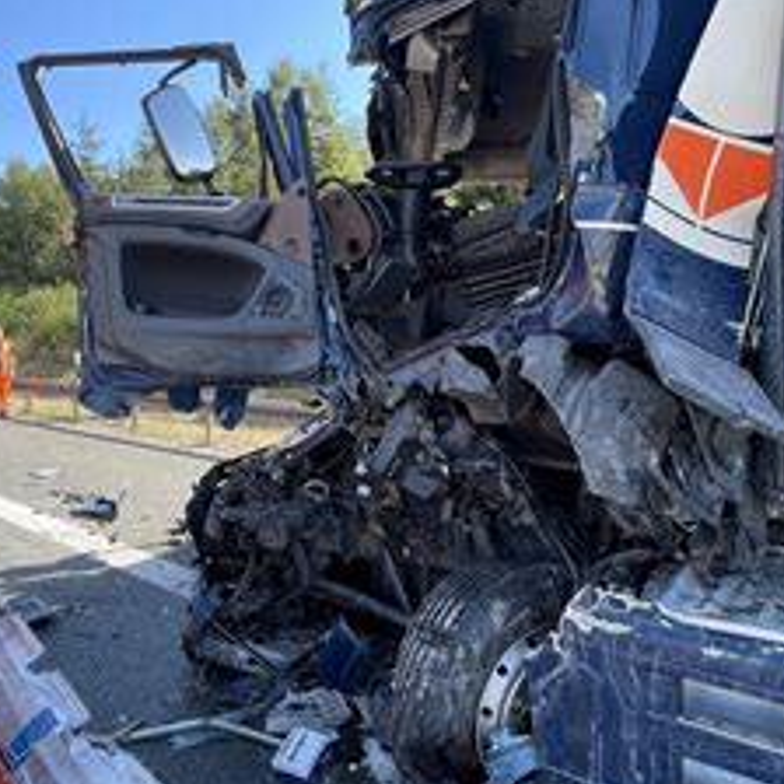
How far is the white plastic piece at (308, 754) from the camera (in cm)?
292.6
